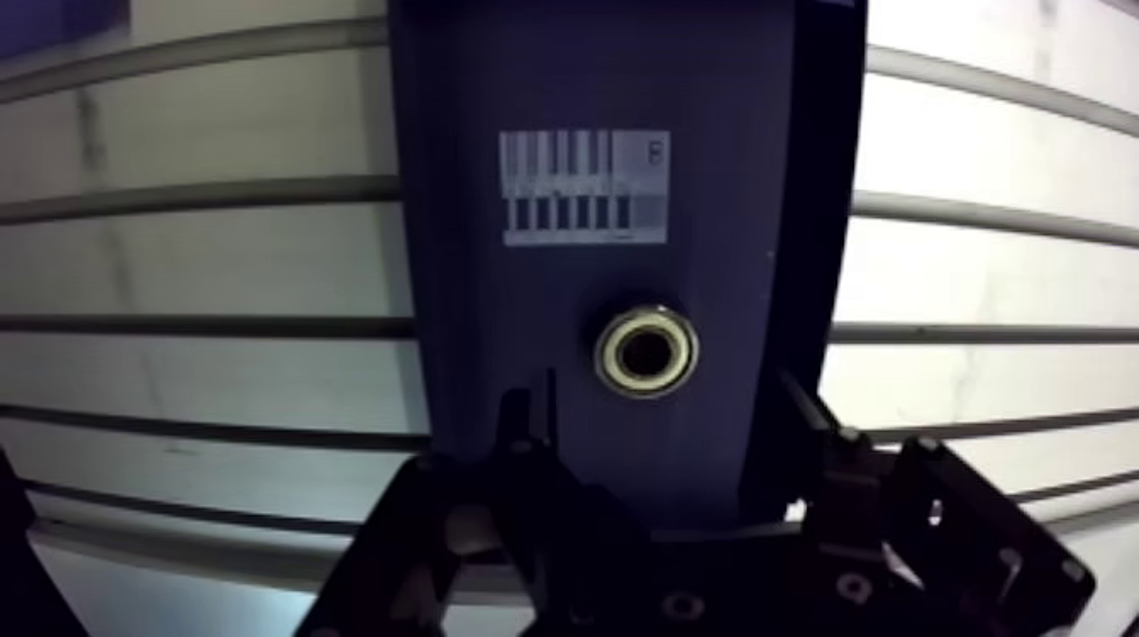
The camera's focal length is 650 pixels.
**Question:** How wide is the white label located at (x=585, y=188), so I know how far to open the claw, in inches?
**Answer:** Best guess: 1.4 inches.

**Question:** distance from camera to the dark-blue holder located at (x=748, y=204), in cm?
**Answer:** It's roughly 19.4 centimetres from the lens.

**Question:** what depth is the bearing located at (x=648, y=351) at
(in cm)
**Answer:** The camera is 21.1 centimetres from the bearing located at (x=648, y=351).

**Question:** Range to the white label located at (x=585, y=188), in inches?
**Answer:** Close to 7.5 inches.

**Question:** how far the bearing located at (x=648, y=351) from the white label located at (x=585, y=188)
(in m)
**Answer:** Best guess: 0.057 metres.

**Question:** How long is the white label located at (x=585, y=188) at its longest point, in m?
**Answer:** It measures roughly 0.050 metres.

